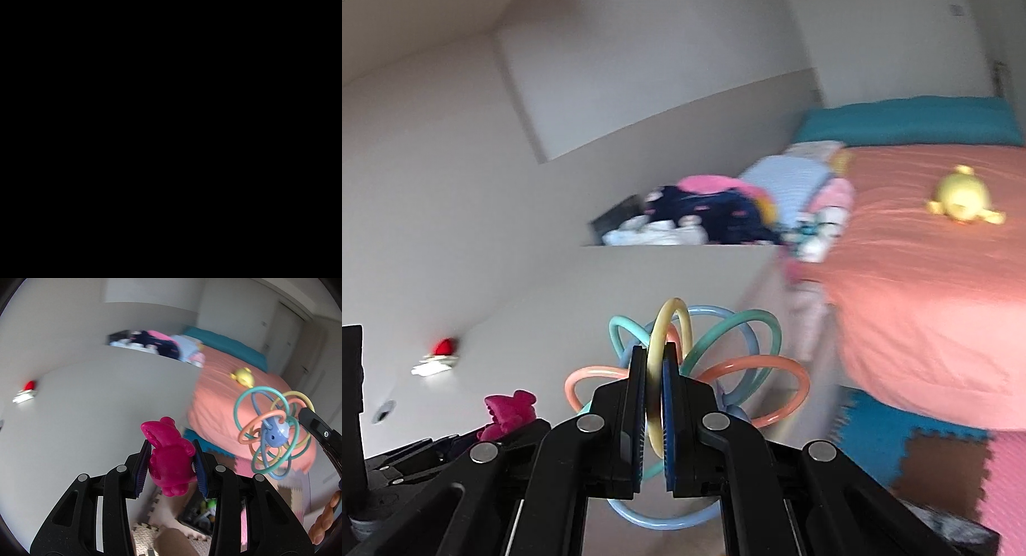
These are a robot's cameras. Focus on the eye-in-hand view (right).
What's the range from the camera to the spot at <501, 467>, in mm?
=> 61 mm
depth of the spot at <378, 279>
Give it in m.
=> 0.438 m
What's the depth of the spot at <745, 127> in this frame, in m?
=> 1.334 m
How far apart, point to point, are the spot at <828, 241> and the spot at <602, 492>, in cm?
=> 93.5 cm
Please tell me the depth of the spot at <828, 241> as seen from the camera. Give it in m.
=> 0.889 m
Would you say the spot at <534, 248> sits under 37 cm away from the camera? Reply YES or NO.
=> NO
